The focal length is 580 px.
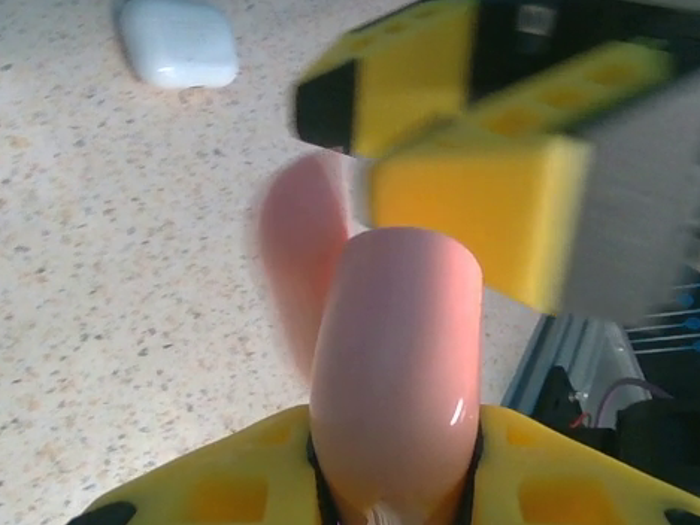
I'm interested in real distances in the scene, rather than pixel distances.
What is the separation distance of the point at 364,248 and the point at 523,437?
32 millimetres

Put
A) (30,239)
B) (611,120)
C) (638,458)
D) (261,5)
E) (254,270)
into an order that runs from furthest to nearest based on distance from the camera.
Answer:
(638,458)
(261,5)
(254,270)
(30,239)
(611,120)

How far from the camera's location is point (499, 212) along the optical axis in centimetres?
10.2

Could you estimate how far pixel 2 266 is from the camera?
22.8 cm

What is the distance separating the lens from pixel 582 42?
15.3 cm

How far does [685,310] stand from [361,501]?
0.758m

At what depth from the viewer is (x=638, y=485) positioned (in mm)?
65

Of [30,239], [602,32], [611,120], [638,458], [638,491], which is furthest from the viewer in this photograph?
[638,458]

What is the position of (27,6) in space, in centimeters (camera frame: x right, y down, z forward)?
(-13.7, -10.9, 24.8)

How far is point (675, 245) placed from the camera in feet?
0.372

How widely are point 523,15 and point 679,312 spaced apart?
25.97 inches

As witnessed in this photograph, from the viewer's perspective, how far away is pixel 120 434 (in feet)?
0.821

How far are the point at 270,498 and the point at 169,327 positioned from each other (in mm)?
221

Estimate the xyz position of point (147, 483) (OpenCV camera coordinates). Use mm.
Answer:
(-23, 26, 70)

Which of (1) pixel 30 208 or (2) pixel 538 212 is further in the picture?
(1) pixel 30 208

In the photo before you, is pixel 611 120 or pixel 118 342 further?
pixel 118 342

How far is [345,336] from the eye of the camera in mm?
68

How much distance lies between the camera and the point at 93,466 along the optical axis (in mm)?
241

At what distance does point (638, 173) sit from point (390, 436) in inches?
2.76

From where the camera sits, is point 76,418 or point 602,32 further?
point 76,418

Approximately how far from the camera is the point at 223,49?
29.7 centimetres

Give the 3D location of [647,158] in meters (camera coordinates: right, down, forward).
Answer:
(0.054, -0.019, 0.100)

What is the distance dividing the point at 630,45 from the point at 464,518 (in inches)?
3.90
